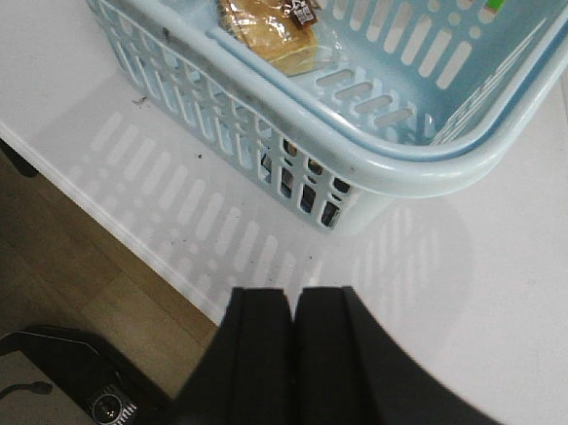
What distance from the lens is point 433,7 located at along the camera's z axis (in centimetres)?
36.6

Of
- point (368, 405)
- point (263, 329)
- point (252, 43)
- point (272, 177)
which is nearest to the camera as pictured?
point (368, 405)

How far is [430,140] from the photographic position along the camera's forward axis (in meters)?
0.42

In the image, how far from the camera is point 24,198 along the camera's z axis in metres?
1.19

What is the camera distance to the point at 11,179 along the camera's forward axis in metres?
1.20

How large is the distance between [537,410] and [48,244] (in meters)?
1.09

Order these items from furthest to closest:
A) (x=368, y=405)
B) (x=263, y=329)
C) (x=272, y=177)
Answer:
(x=272, y=177)
(x=263, y=329)
(x=368, y=405)

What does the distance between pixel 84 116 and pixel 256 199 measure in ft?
0.54

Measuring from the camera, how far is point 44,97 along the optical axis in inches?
16.19

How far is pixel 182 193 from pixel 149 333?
797 millimetres

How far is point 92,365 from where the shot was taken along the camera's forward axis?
1.00m

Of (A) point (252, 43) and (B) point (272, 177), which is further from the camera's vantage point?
(A) point (252, 43)

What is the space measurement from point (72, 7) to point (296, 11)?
0.22 meters

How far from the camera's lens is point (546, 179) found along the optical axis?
42.6 cm

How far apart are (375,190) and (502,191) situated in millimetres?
252

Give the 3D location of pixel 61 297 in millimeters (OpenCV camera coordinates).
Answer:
(-506, 192, 1110)

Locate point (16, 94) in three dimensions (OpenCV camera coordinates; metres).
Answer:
(-0.229, -0.101, 0.410)

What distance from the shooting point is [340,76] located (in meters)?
0.44

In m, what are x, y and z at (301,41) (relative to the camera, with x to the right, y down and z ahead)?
(0.015, -0.143, 0.396)

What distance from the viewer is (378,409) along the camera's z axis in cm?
6.9

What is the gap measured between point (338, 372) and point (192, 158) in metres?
0.34

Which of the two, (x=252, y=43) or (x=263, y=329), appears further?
(x=252, y=43)

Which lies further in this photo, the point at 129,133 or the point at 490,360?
the point at 129,133
